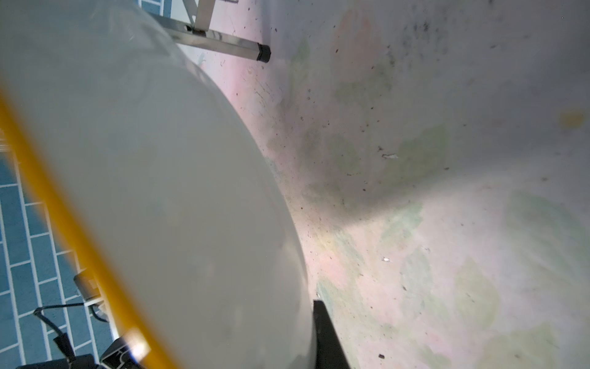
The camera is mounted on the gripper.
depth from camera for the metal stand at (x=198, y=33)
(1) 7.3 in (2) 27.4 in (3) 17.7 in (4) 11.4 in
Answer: 1
